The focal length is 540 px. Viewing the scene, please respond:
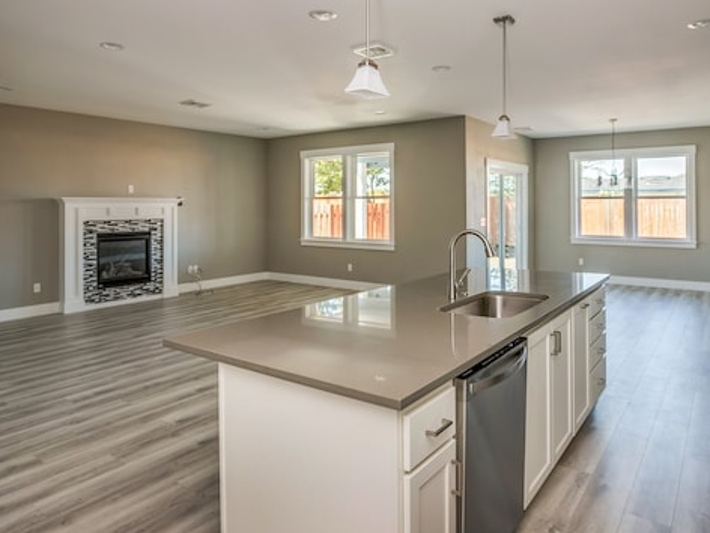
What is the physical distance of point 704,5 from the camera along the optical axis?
11.2 ft

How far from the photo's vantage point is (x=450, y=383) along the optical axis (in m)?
1.59

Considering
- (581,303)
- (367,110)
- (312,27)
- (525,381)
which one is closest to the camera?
(525,381)

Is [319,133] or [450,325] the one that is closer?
[450,325]

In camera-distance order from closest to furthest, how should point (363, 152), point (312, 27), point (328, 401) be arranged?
point (328, 401), point (312, 27), point (363, 152)

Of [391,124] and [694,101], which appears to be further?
[391,124]

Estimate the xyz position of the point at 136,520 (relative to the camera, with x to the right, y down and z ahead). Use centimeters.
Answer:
(-94, 110, 236)

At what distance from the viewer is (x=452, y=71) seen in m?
5.06

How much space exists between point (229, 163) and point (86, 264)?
10.2 ft

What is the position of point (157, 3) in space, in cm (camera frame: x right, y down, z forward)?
(-126, -168, 354)

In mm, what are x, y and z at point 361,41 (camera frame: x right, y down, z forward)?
(58, -1741, 4205)

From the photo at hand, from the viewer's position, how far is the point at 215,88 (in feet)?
19.1

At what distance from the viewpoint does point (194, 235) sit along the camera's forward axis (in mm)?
9051

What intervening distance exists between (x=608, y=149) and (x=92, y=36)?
8066mm

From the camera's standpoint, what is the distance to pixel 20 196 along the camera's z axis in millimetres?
6967

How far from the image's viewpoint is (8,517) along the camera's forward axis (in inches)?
94.9

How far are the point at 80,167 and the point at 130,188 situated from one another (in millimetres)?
741

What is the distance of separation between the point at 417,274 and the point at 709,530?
6.17 meters

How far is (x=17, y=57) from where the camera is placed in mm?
4799

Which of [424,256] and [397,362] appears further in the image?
[424,256]

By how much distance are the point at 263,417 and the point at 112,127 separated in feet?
24.1

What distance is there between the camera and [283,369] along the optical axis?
1568 mm

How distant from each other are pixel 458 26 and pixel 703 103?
4.39 metres
